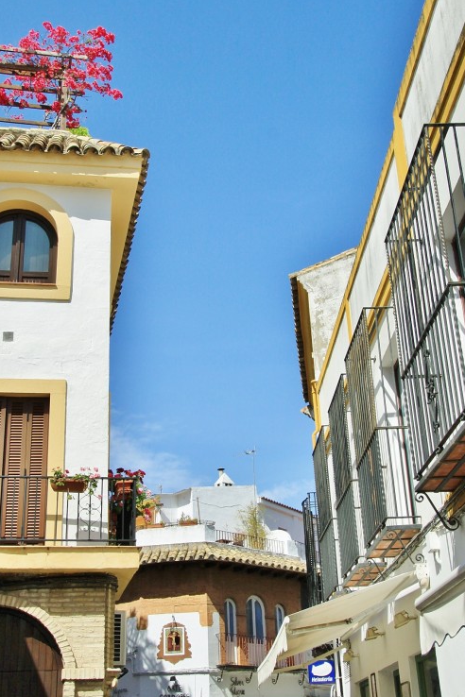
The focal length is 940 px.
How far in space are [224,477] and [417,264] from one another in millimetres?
46050

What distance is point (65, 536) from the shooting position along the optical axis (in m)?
12.4

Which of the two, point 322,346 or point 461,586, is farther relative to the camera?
point 322,346

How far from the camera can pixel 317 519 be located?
16837 mm

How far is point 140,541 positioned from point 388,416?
2859 cm

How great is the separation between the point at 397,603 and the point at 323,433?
795cm

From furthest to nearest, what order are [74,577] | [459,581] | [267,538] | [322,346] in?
1. [267,538]
2. [322,346]
3. [74,577]
4. [459,581]

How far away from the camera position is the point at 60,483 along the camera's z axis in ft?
40.5

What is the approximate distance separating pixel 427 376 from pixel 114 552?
5.96 meters

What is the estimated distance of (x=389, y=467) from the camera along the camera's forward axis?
37.2ft

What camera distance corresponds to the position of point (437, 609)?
8955 mm

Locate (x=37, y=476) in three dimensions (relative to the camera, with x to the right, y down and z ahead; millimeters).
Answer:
(-2552, 1673, 12285)

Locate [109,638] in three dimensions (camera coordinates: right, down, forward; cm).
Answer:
(-159, 375, 1219)

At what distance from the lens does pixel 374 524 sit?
430 inches

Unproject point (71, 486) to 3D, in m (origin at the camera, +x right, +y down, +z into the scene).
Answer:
(-2.13, 1.83, 12.41)

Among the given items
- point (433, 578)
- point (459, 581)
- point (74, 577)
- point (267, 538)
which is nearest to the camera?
point (459, 581)

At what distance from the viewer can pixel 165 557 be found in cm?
3588

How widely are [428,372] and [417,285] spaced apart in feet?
3.01

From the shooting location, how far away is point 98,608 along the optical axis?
1206 cm

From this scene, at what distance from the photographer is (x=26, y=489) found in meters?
12.6

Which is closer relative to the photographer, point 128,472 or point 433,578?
point 433,578

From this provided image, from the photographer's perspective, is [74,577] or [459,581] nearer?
[459,581]

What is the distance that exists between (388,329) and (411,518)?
7.83 feet
